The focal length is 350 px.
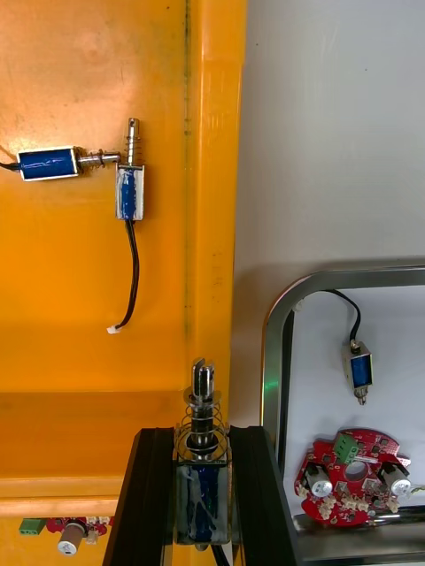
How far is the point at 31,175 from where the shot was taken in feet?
0.594

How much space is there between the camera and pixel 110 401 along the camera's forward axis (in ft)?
0.791

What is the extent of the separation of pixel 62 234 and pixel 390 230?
7.95 inches

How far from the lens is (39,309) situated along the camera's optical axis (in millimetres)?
223

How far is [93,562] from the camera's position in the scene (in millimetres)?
306

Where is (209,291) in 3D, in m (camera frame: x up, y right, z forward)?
(-0.008, 0.002, 0.154)

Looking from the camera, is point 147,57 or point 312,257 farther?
point 312,257

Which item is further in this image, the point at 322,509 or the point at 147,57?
the point at 322,509

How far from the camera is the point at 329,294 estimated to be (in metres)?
0.227

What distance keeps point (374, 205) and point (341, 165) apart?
1.30 inches

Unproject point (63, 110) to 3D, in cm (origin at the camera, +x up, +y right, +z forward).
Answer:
(8.8, -7.6, 18.6)

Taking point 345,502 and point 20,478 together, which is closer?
point 20,478

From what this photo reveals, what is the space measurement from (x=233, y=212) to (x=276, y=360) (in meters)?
0.108

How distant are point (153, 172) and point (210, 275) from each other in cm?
8.2

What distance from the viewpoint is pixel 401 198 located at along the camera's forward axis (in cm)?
21.1

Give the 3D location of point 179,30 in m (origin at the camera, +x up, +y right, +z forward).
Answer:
(0.125, -0.013, 0.177)

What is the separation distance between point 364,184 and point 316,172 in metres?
0.031

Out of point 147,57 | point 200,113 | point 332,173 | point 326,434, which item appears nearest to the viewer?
point 200,113

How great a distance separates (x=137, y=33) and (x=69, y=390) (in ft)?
0.740

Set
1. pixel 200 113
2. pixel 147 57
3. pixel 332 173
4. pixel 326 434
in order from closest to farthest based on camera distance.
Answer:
pixel 200 113 < pixel 147 57 < pixel 332 173 < pixel 326 434

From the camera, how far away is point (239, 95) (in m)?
0.128

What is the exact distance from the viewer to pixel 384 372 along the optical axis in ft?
0.824

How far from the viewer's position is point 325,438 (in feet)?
0.881
